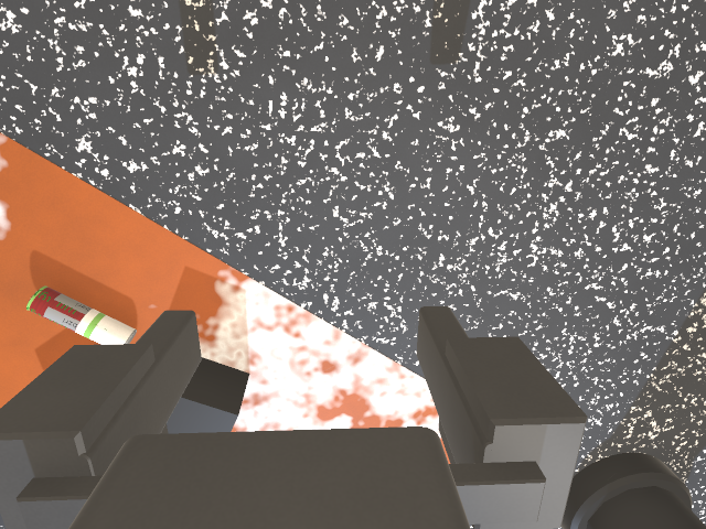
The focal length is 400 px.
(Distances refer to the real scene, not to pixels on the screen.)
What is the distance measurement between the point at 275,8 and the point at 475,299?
182 millimetres

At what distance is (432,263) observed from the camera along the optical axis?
0.749 ft

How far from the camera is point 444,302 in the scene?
23.7 centimetres

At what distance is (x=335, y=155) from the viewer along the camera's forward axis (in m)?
0.204

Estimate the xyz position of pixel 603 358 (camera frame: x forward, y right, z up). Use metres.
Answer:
(0.260, 0.162, -0.061)

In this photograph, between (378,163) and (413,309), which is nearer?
(378,163)

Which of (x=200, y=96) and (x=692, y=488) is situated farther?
(x=692, y=488)

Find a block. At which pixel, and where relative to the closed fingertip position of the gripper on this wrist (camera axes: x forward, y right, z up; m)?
(210, 400), offset (0.047, -0.057, -0.042)

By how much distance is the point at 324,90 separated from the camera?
0.193m

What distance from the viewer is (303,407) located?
254 mm

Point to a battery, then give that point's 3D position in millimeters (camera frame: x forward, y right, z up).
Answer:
(79, 317), at (209, -141, -28)

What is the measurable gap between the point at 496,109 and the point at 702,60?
105 mm

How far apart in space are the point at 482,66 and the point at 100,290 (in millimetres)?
228

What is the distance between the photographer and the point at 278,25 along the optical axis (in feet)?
0.598

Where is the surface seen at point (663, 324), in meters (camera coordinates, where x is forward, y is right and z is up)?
(0.255, 0.196, -0.038)

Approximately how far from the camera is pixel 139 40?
180 mm

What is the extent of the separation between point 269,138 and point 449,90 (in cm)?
9.1

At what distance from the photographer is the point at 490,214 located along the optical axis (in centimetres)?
22.1

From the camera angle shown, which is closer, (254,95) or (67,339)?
(254,95)
